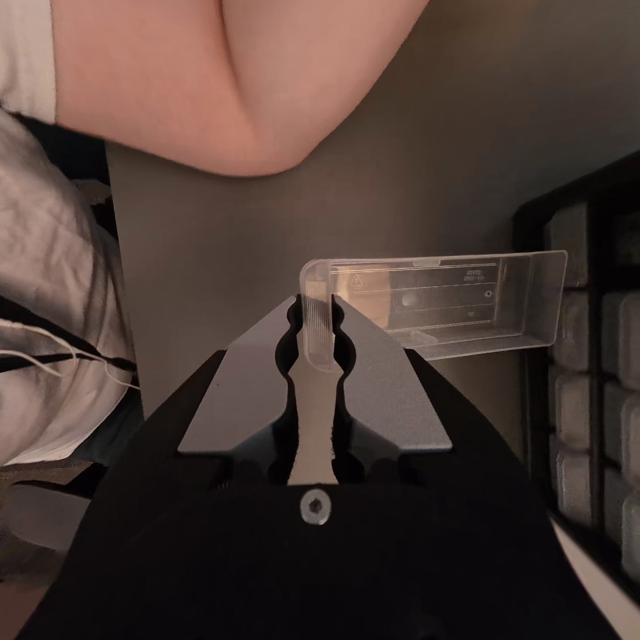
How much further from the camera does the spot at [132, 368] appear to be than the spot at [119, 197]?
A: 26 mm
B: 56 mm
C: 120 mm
B: 56 mm

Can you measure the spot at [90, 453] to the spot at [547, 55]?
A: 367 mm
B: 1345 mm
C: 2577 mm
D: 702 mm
D: 702 mm

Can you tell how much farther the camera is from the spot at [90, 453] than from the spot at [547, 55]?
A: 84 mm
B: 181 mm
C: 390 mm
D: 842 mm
B: 181 mm

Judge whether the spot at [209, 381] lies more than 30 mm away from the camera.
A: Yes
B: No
A: Yes

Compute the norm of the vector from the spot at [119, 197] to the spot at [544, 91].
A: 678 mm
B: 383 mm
B: 383 mm

